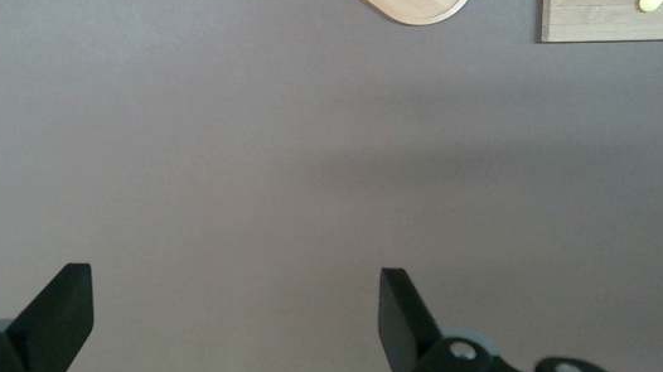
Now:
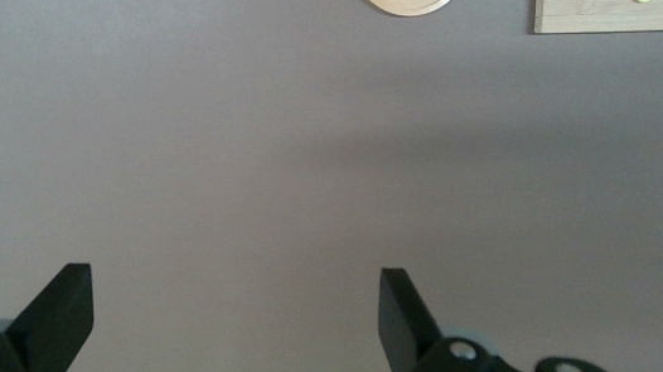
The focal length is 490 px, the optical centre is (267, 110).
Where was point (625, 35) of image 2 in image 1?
[631, 44]
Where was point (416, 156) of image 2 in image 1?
[426, 162]
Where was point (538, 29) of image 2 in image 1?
[546, 38]
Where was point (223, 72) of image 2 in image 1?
[239, 78]
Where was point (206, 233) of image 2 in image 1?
[220, 236]
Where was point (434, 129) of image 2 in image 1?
[444, 135]
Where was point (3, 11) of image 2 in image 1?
[30, 19]
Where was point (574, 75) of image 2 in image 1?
[581, 82]
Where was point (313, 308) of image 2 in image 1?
[325, 311]
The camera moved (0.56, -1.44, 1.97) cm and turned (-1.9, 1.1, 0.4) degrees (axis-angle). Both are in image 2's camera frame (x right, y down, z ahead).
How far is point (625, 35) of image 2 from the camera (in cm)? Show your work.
In image 1: (631, 44)
Lens distortion: small
Corrected for the turn = (631, 44) rotated by (1.9, -1.1, -0.4) degrees = (618, 26)
Parallax in y = 26 - 35 = -9 px, too small to triangulate
Depth by eye ≈ 58.6 cm
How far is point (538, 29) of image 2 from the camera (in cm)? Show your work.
In image 1: (546, 38)
Lens distortion: small
Corrected for the turn = (546, 38) rotated by (1.9, -1.1, -0.4) degrees = (535, 20)
Parallax in y = 20 - 29 = -9 px, too small to triangulate
Depth by eye ≈ 57.6 cm
